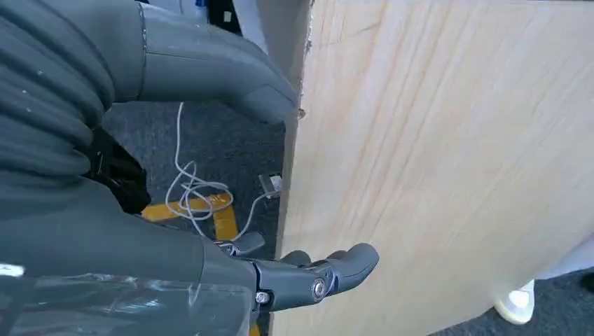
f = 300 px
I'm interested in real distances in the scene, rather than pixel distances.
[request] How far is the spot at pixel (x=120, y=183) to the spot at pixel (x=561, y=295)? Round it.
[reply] 116cm
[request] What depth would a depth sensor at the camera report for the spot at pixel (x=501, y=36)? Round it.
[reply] The camera is 16cm from the spot at pixel (x=501, y=36).
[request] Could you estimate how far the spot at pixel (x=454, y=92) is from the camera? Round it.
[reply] The depth is 18cm.
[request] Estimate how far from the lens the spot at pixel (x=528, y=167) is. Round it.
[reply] Looks like 28cm.
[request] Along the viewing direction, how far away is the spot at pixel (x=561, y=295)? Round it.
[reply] 87cm or so.
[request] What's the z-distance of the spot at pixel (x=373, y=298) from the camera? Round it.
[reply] It's about 40cm away.
